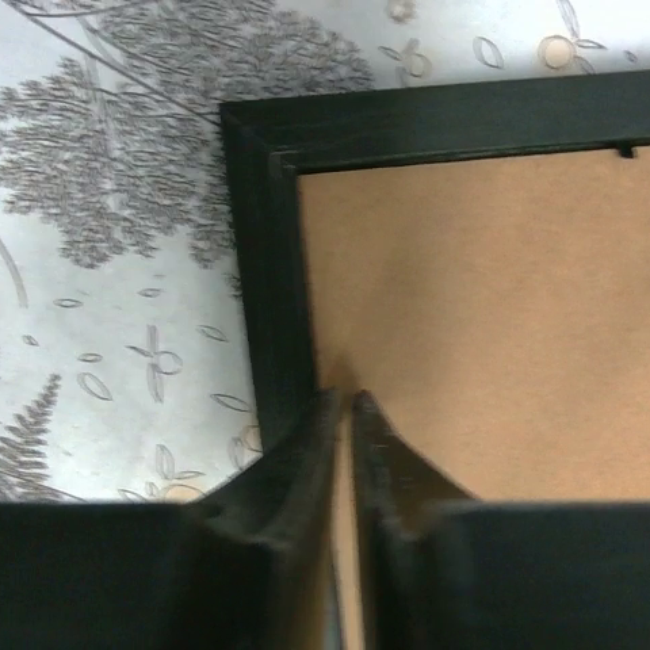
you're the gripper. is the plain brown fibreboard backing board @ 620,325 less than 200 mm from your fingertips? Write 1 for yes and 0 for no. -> 1
